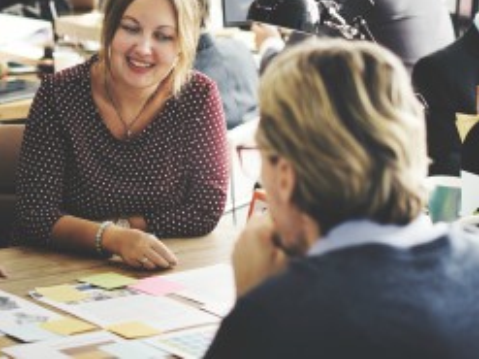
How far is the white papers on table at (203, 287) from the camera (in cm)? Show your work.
Endpoints: (162, 276), (233, 275)
Real span ≈ 11.3 cm
Apparent span = √((233 - 162)² + (276 - 275)²) = 71 px
Focal length ≈ 1430 px
Distance from the camera = focal length · real span / apparent span = 1430 · 11.3 / 71 = 227.6 cm
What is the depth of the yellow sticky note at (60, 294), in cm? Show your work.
Endpoints: (36, 293), (84, 293)
Real span ≈ 7.5 cm
Apparent span = 84 - 36 = 48 px
Distance from the camera = focal length · real span / apparent span = 1430 · 7.5 / 48 = 223.4 cm
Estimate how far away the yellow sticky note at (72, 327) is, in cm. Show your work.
Endpoints: (40, 326), (95, 326)
Real span ≈ 8.0 cm
Apparent span = 95 - 40 = 55 px
Distance from the camera = focal length · real span / apparent span = 1430 · 8.0 / 55 = 208.0 cm
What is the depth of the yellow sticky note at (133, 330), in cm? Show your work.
Endpoints: (106, 328), (161, 332)
Real span ≈ 8.0 cm
Apparent span = √((161 - 106)² + (332 - 328)²) = 55 px
Distance from the camera = focal length · real span / apparent span = 1430 · 8.0 / 55 = 208.0 cm
